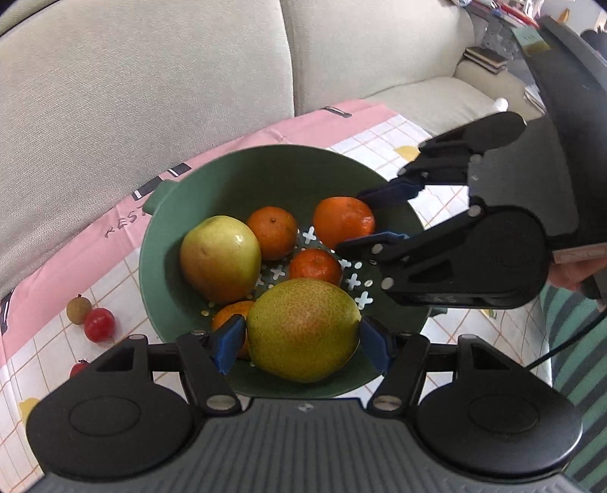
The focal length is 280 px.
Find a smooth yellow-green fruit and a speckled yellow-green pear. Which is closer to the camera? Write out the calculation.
Smooth yellow-green fruit: pixel (220, 258), depth ≈ 18.7 cm
Speckled yellow-green pear: pixel (303, 326), depth ≈ 12.8 cm
Depths: 12.8 < 18.7
Closer to the camera: speckled yellow-green pear
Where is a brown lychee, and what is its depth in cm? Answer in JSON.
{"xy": [78, 310], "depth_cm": 18.6}
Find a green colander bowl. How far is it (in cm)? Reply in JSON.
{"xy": [242, 170], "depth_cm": 22.4}
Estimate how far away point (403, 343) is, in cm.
9.7
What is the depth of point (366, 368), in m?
0.144
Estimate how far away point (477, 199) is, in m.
0.120
